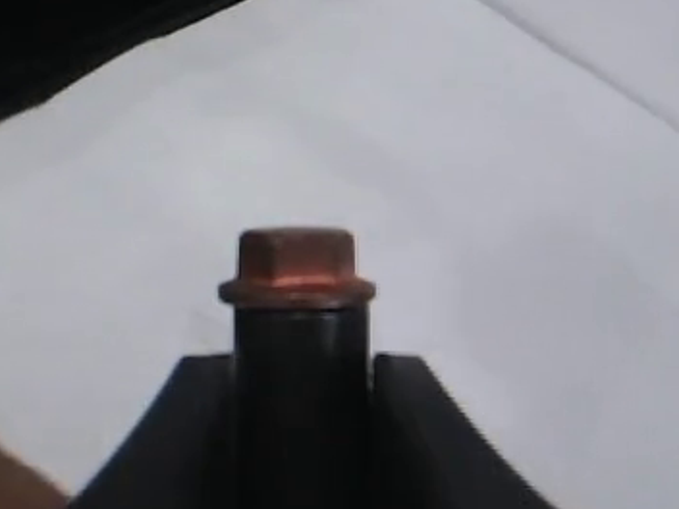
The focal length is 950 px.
What is the depth value of the spot at column 446, row 224? (Unit: inches)
20.2 inches

The spot at column 309, row 76 — depth? (Unit: inches)
21.9 inches

Estimate depth: the spot at column 292, row 213. (Unit: inches)
18.3 inches

What's the depth to the spot at column 473, row 413? (Unit: inches)
16.8 inches

